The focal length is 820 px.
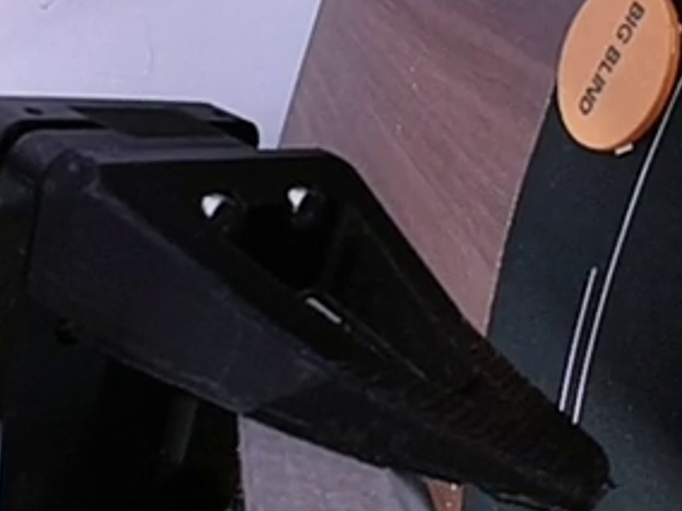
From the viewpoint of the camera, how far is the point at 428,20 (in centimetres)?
33.6

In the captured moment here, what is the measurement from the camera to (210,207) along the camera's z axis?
0.369 feet

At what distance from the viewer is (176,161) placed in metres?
0.11

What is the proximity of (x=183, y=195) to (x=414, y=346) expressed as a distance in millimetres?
44

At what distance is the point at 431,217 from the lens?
0.31 metres

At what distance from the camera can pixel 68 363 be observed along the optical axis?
123 mm

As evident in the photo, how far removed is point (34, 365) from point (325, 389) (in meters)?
0.05

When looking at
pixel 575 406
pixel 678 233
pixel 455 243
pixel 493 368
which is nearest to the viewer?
pixel 493 368

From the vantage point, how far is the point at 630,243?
0.644ft

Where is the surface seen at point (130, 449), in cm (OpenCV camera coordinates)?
(-3.9, 3.6, 14.6)

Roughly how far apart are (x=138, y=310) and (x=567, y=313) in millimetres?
145

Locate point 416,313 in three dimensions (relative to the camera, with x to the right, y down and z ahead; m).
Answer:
(0.012, 0.009, 0.129)

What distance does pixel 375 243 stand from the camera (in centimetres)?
13.6

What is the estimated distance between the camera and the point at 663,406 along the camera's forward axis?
178 millimetres

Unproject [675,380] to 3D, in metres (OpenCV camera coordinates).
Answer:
(0.076, 0.030, 0.175)

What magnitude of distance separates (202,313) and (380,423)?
26mm

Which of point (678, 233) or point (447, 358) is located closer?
point (447, 358)

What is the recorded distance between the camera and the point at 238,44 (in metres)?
0.54

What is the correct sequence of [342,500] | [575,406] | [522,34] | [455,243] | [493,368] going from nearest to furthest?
[342,500] < [493,368] < [575,406] < [522,34] < [455,243]

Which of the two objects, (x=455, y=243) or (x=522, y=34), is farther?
(x=455, y=243)

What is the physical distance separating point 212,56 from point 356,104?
0.594ft

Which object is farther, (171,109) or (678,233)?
(678,233)

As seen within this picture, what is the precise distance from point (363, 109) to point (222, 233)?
290 mm
